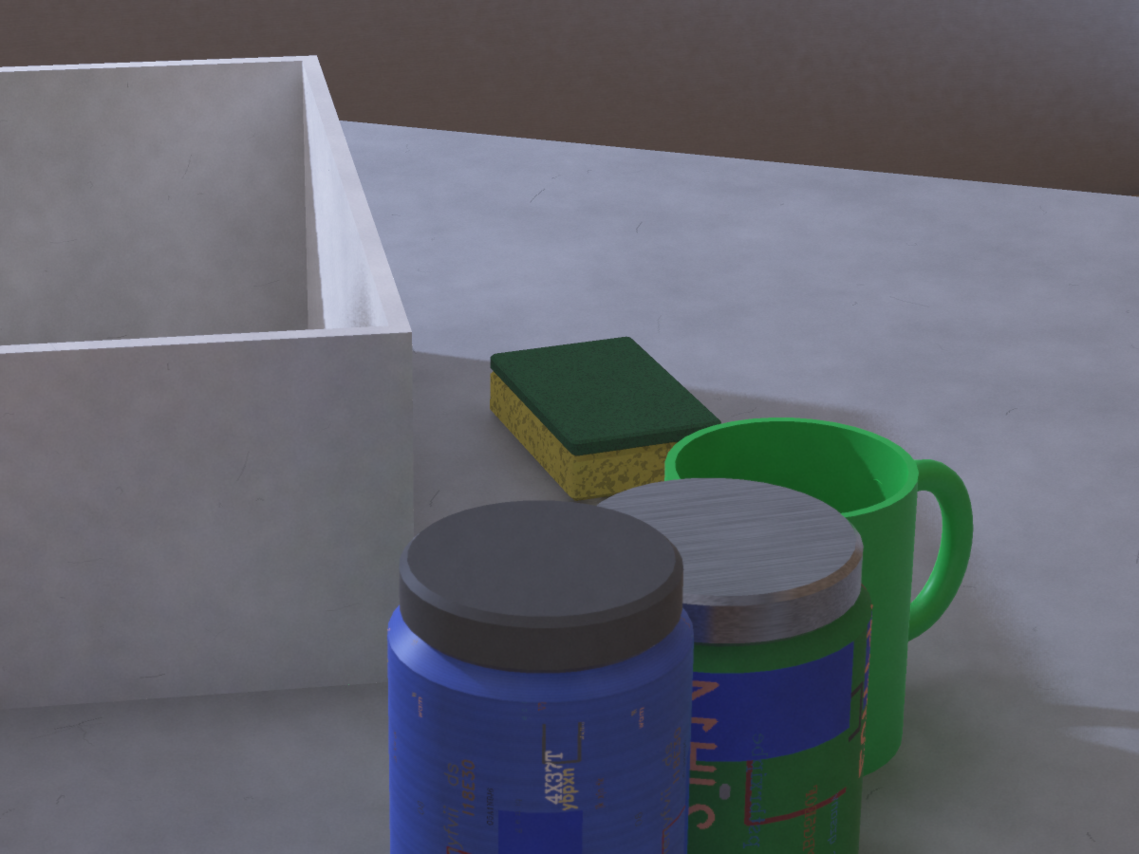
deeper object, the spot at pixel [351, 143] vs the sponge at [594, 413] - the spot at pixel [351, 143]
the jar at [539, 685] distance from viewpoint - 73 cm
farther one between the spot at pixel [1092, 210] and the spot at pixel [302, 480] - the spot at pixel [1092, 210]
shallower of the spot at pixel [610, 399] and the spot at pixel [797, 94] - the spot at pixel [610, 399]
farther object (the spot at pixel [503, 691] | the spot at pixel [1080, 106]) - the spot at pixel [1080, 106]
